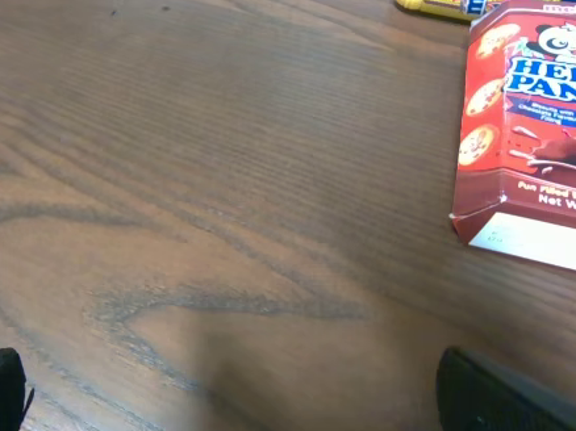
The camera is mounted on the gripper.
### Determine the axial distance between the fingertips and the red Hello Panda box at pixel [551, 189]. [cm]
9.0 cm

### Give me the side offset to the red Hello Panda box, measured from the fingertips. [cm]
13.1 cm to the right

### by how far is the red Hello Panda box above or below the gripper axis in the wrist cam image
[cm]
1.3 cm up

